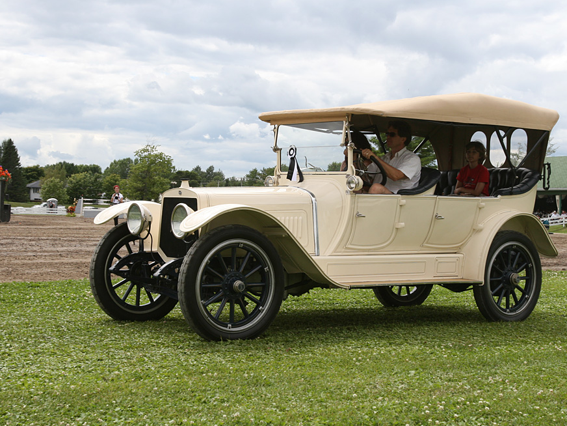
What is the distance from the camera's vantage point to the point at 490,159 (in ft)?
25.9

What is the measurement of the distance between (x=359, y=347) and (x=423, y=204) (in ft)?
6.48

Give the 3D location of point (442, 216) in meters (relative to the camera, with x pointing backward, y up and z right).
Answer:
(-6.83, -0.04, 1.76)

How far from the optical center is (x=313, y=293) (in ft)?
30.7

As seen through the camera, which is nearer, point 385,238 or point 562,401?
point 562,401

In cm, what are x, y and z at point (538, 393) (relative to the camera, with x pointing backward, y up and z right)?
(-419, -122, 174)

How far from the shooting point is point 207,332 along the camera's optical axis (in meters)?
5.27

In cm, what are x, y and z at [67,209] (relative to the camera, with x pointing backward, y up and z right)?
(-4564, 26, -1587)

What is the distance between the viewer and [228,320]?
5829mm

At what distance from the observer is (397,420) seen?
11.8 feet

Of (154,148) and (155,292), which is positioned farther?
(154,148)

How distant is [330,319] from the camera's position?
698cm

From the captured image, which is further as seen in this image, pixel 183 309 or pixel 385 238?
pixel 385 238

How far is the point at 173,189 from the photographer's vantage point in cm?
607

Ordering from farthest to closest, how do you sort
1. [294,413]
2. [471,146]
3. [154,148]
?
[154,148]
[471,146]
[294,413]

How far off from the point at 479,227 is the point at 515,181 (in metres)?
1.35

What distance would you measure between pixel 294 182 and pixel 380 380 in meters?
2.98

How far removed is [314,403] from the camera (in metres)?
3.85

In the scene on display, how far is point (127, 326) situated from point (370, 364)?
2555 mm

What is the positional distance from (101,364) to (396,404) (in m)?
2.20

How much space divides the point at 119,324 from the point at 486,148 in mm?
4923

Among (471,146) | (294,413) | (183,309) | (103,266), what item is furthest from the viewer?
(471,146)

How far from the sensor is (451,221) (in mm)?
6918
